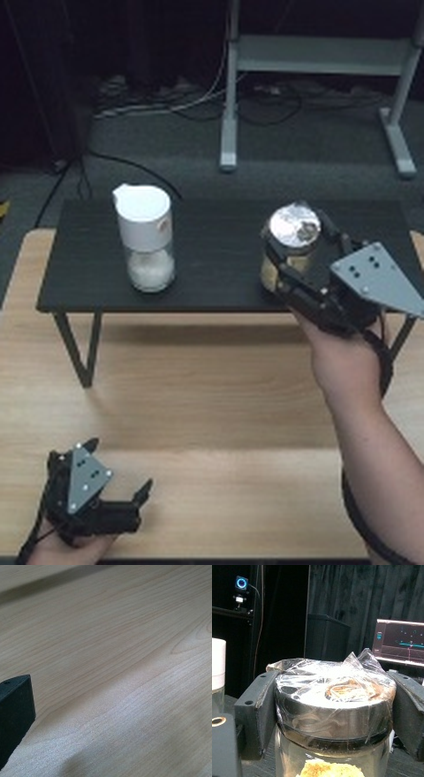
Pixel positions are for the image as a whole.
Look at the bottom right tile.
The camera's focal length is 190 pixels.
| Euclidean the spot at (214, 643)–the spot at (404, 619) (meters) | 1.93 |
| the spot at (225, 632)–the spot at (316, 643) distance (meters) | 0.66 |
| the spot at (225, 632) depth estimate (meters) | 1.26 |
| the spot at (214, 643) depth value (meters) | 0.18 |
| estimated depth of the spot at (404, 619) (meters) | 1.81 |
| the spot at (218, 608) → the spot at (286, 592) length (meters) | 0.48 |
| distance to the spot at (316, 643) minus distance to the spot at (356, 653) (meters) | -0.53 |
